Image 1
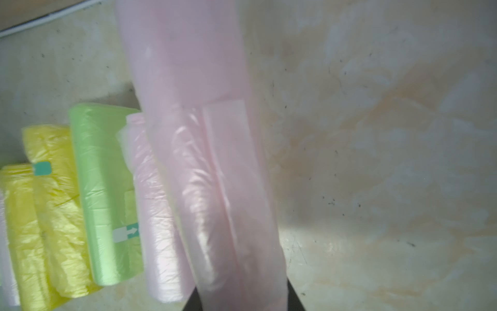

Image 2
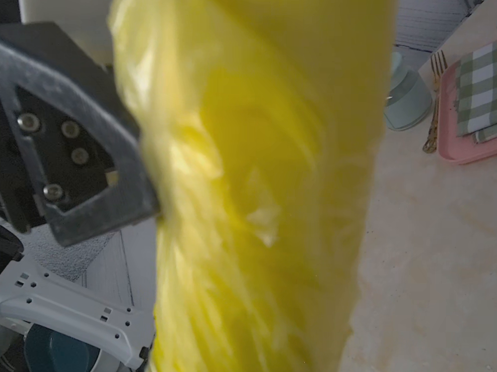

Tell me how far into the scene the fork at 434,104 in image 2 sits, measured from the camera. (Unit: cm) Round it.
53cm

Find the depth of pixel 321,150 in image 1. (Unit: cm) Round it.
13cm

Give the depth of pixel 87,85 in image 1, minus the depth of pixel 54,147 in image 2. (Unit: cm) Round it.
8cm

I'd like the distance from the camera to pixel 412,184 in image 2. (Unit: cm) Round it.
47cm

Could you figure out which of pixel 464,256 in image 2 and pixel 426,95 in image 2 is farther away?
pixel 426,95 in image 2

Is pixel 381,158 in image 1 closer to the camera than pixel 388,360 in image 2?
yes

